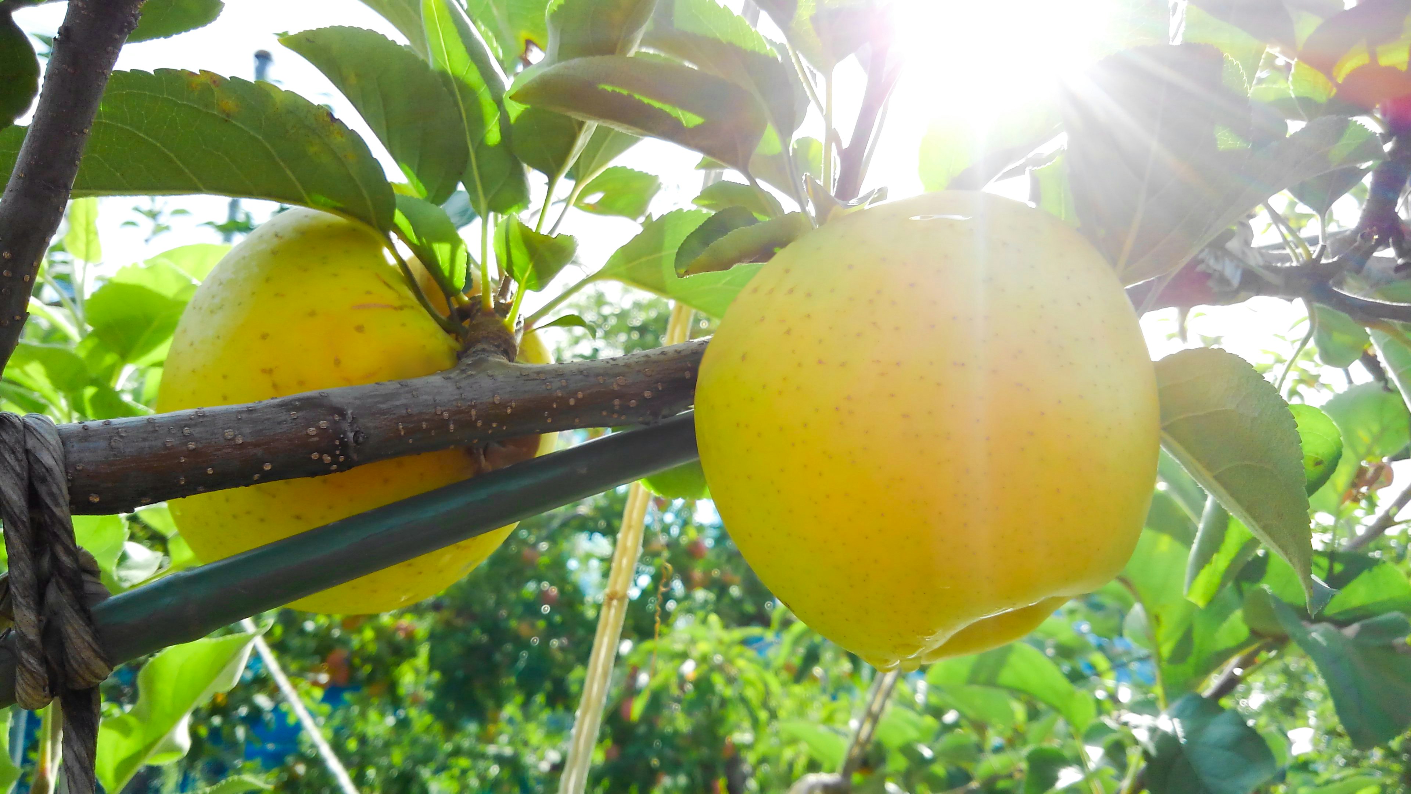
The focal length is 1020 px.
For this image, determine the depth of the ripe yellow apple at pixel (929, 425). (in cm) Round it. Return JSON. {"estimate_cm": 18}
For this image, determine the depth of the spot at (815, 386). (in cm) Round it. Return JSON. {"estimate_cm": 19}
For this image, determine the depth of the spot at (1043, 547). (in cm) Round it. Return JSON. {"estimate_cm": 18}
